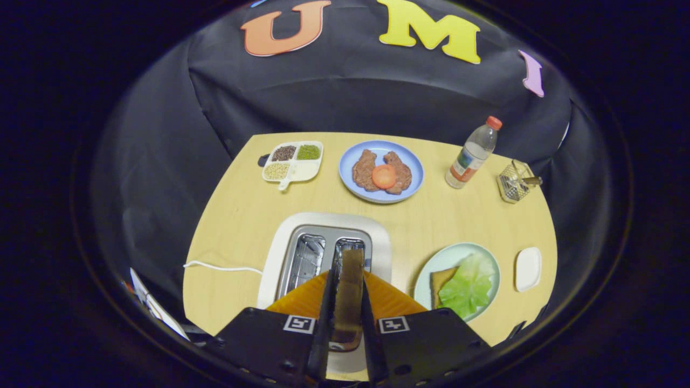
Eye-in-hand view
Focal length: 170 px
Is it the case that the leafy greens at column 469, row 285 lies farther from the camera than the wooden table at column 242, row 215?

No

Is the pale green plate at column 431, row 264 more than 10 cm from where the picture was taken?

Yes

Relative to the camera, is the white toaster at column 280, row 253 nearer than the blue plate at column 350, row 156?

Yes

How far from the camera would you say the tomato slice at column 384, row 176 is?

Looks like 38.7 cm.

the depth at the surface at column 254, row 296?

It's about 24.3 cm away.

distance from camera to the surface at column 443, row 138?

It's about 61.8 cm away.

